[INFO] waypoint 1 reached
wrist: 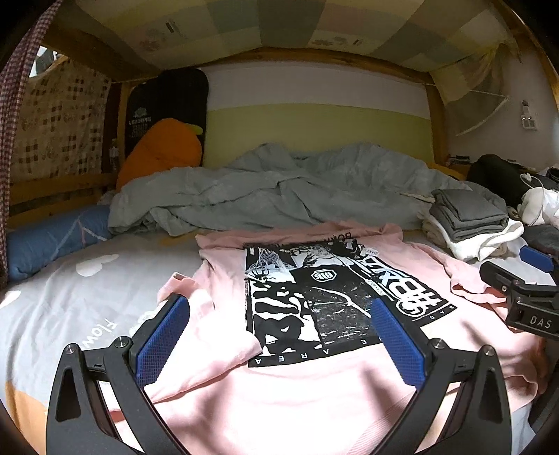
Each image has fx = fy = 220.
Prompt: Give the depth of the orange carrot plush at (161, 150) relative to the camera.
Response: 82 cm

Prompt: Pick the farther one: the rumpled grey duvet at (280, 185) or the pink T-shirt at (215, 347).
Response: the rumpled grey duvet

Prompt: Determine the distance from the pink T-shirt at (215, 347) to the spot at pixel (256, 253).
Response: 24 cm

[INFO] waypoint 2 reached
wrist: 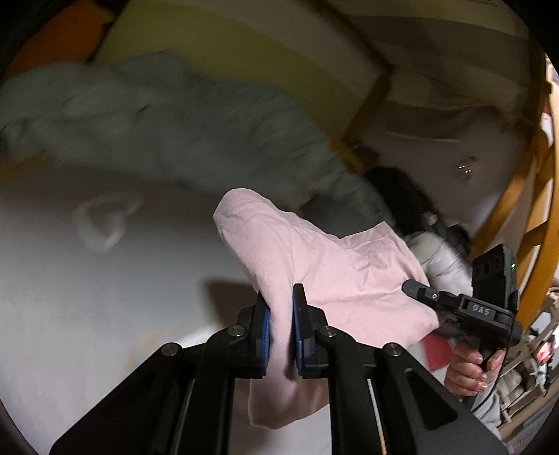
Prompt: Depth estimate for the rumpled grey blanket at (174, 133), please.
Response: 39 cm

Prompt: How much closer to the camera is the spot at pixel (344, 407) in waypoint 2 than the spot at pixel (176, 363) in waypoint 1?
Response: 9 cm

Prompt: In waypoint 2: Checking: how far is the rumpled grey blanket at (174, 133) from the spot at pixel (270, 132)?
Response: 33 cm

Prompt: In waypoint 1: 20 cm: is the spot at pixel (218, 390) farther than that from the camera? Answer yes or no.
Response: no

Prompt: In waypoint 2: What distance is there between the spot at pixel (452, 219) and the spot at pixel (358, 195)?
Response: 57 cm

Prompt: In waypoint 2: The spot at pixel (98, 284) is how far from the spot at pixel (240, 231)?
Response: 18 cm

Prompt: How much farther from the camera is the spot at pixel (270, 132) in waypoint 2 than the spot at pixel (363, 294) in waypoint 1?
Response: 38 cm

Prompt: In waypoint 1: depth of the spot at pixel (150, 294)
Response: 25 cm

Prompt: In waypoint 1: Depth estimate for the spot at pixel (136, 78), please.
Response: 77 cm

